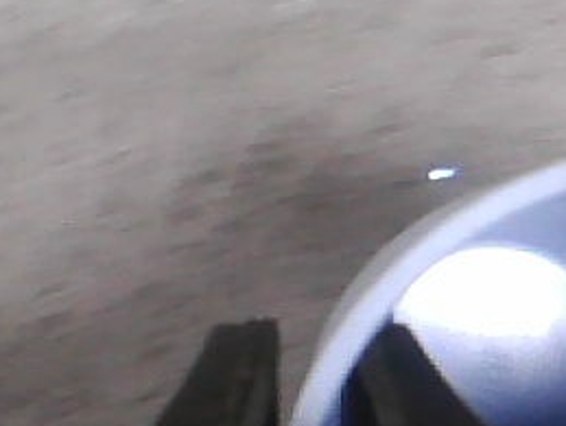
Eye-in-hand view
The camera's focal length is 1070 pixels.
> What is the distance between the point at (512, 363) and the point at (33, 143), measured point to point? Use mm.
The actual distance between the point at (512, 363) and the point at (33, 143) is close to 108 millimetres.
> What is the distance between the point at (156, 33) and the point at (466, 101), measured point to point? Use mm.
The actual distance between the point at (156, 33) and the point at (466, 101) is close to 72 millimetres.
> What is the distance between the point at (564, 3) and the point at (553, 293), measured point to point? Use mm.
The actual distance between the point at (564, 3) and the point at (553, 293) is close to 96 millimetres.
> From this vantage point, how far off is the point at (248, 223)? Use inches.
The point at (248, 223) has a depth from the camera of 9.0 inches.
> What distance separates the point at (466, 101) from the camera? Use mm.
Along the camera's viewing axis, the point at (466, 101) is 243 millimetres out.
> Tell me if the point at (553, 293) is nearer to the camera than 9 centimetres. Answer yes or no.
no
